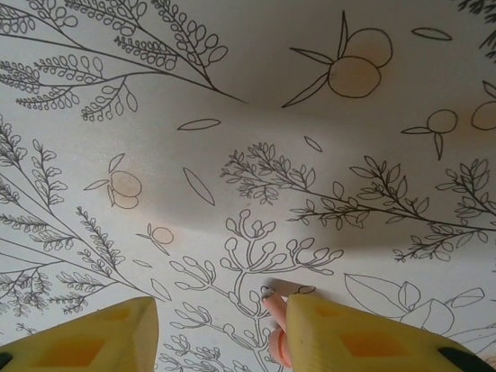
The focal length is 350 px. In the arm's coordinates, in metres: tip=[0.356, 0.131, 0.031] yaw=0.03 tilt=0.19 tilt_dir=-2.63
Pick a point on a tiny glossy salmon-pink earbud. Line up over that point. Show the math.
Tiny glossy salmon-pink earbud: pixel (274, 303)
Where the gripper would land: (231, 259)
Error right in the image: about 0.014 m
Error up in the image: about -0.014 m
Image right, in the arm's axes = (cos(yaw), sin(yaw)) = (cos(0.03), sin(0.03)) = (1.000, 0.030)
Image up, in the arm's axes = (-sin(yaw), cos(yaw)) = (-0.030, 1.000)
Move = error right * image right + error up * image up = 0.014 * (1.000, 0.030) + (-0.014) * (-0.030, 1.000) = (0.014, -0.014) m
Goal = tip + move = (0.356, 0.131) + (0.014, -0.014) = (0.370, 0.117) m
Distance to move = sqrt(0.014^2 + (-0.014)^2) = 0.01980 m
Lined up already (within 0.02 m)? 0.01980 < 0.02, so yes
